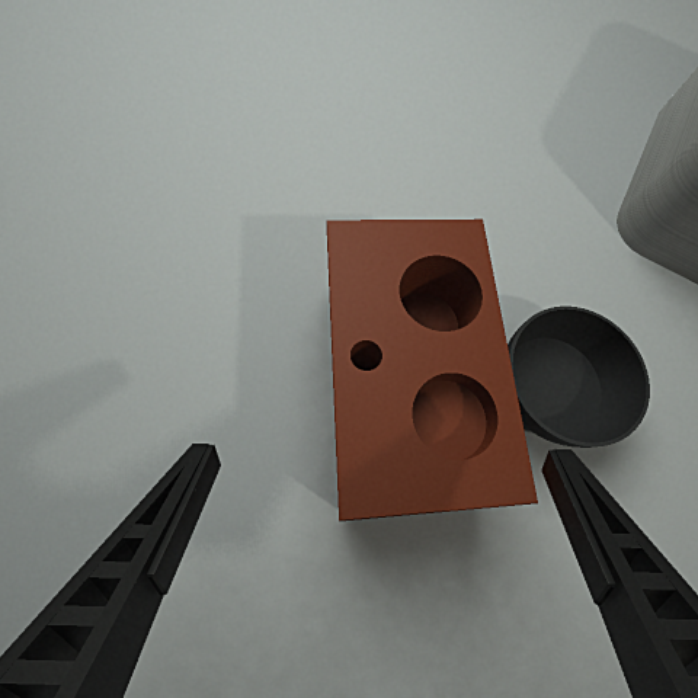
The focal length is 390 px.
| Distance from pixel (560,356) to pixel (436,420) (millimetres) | 104 |
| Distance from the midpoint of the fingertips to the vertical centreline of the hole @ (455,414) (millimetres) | 34 |
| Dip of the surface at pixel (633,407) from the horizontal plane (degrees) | 85 |
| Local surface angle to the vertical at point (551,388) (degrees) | 90 |
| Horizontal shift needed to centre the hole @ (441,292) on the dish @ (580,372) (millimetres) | 78 |
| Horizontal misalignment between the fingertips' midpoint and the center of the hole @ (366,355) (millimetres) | 38 |
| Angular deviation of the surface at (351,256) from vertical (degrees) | 90 |
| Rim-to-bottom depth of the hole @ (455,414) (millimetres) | 12 |
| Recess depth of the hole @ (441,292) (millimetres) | 35 |
